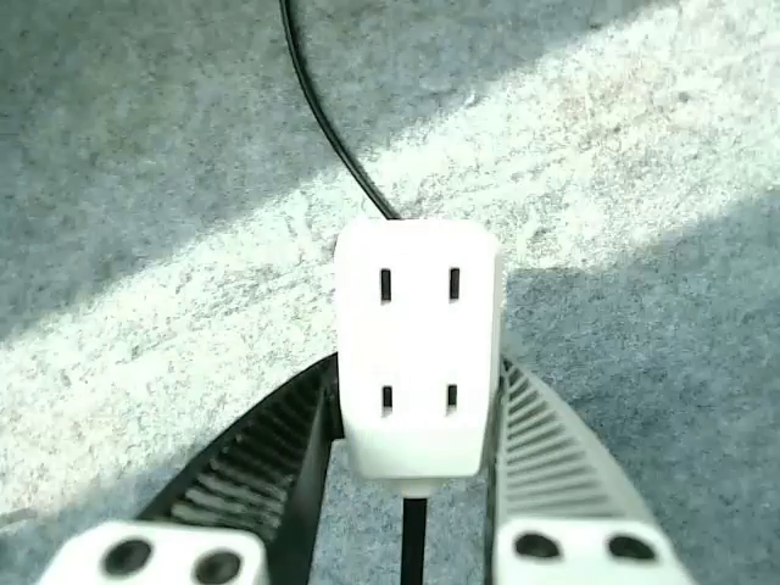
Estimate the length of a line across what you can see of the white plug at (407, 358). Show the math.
Physical size ~ 3.2 cm
Opposite edges: (338, 358), (499, 358)
Size in pixels = 499 - 338 = 161 px
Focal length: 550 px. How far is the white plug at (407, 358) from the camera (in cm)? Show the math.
Depth = focal length * physical size / size in pixels = 550 * 3.2 / 161 = 10.9 cm
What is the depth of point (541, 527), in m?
0.076
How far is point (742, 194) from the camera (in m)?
0.192
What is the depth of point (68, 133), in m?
0.197
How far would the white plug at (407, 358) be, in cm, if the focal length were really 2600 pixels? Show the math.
Depth = focal length * physical size / size in pixels = 2600 * 3.2 / 161 = 51.7 cm
